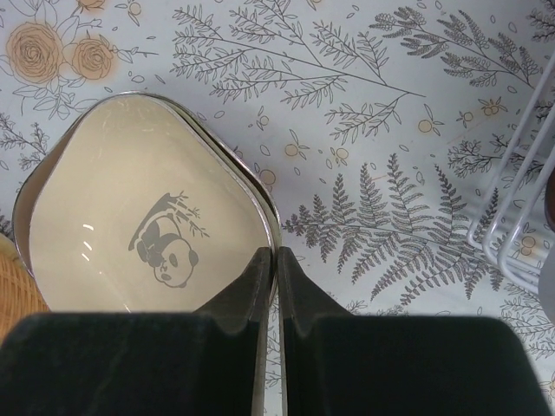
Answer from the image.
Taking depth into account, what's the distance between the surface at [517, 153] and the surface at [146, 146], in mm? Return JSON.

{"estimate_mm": 235}

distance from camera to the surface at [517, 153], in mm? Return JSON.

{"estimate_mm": 219}

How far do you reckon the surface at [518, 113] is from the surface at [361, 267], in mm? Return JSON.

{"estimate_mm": 141}

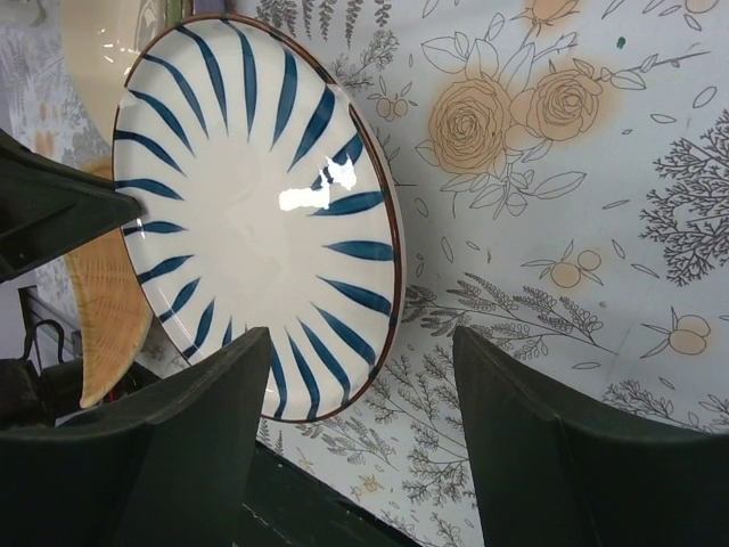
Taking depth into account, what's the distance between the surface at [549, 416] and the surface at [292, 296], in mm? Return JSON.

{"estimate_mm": 165}

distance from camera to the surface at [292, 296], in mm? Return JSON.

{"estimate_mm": 226}

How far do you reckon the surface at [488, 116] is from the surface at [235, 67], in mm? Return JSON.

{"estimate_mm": 114}

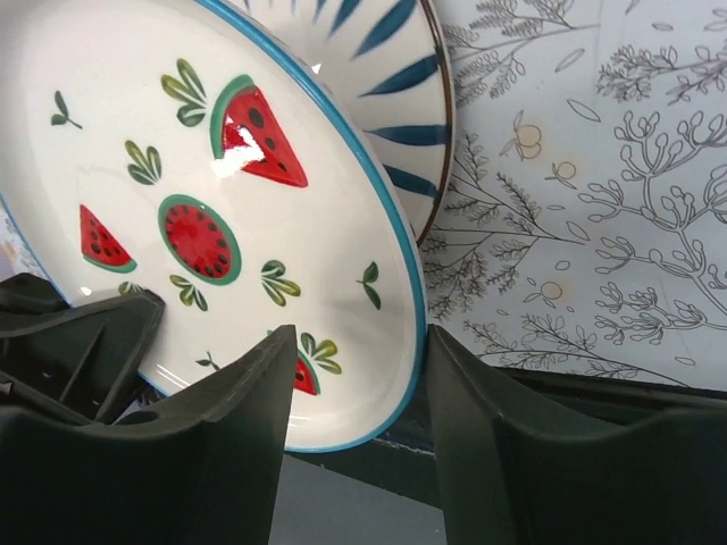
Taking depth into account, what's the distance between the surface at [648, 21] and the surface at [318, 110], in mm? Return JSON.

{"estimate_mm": 114}

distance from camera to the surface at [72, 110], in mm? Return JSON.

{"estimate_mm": 171}

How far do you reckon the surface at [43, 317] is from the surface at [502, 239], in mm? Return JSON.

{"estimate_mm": 233}

